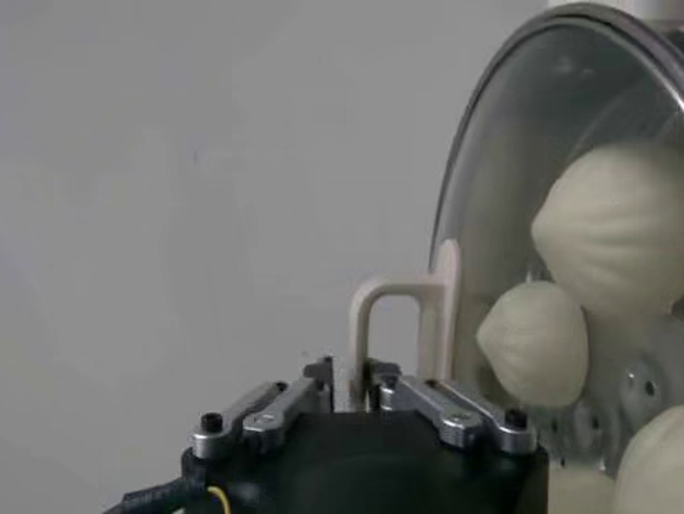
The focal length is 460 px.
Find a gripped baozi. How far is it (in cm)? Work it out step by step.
Pixel: (533, 333)
Endpoints: (533, 282), (533, 404)
Size in the image = 404 − 282 = 122 px
True size ≈ 7.2 cm
Distance = focal length × true size / size in the image = 460 × 7.2 / 122 = 27.1 cm
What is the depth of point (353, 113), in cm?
52.0
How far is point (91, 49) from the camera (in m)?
0.520
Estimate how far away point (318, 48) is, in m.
0.513
